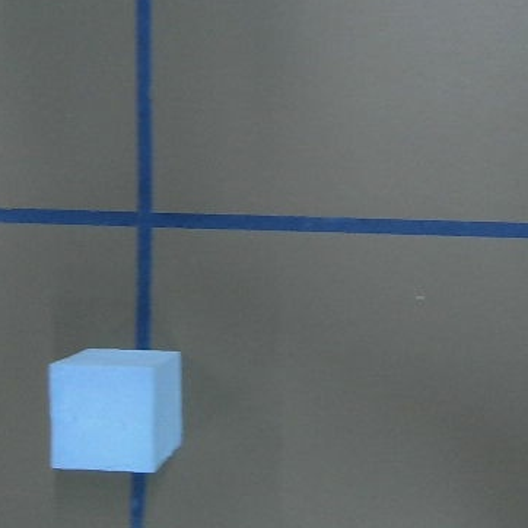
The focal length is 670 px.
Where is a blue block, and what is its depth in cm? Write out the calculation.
Location: (114, 398)
Opposite edges: (50, 410), (180, 410)
Apparent size = 180 - 50 = 130 px
True size ≈ 7.1 cm
Depth = focal length · true size / apparent size = 670 · 7.1 / 130 = 36.6 cm
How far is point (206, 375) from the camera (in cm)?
39.6
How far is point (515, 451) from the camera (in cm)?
38.1
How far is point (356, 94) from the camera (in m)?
0.397
